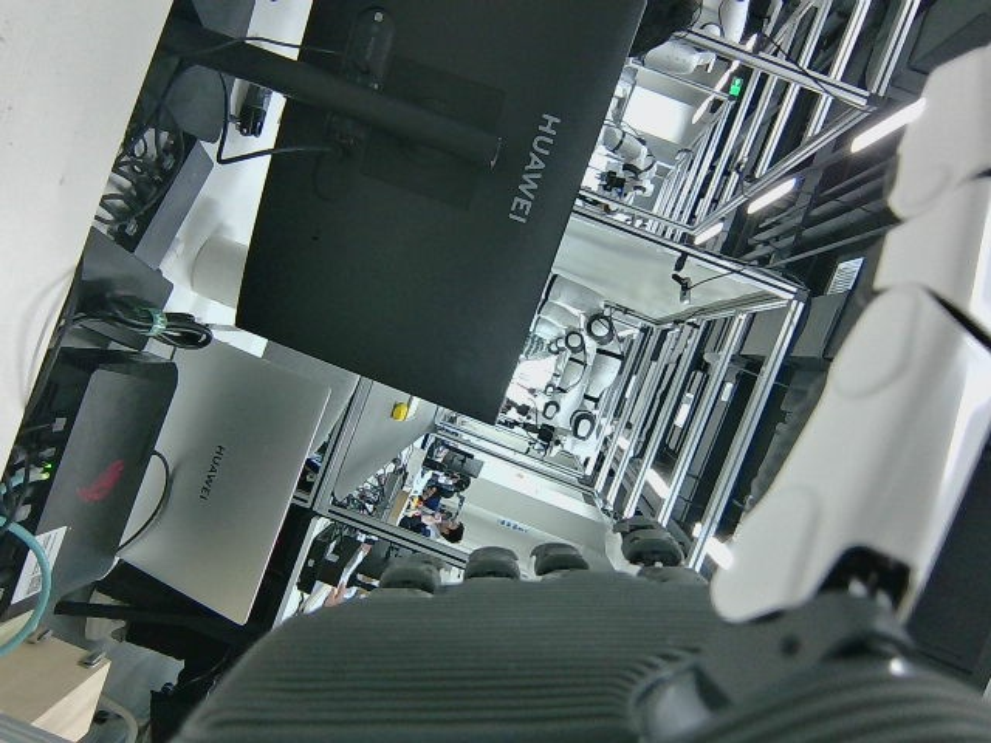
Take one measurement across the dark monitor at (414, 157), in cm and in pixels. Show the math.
Actual size: about 31.3 cm
Edge pixels: (285, 111), (568, 212)
Apparent size = sqrt((568 - 285)^2 + (212 - 111)^2) = 300 px
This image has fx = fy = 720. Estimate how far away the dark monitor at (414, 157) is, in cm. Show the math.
Depth = focal length * actual size / apparent size = 720 * 31.3 / 300 = 75.1 cm
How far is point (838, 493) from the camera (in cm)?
7.5
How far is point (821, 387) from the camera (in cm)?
8.5
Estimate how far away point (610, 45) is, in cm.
67.9
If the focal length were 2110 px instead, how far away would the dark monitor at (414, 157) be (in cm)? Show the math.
Depth = focal length * actual size / apparent size = 2110 * 31.3 / 300 = 220.1 cm
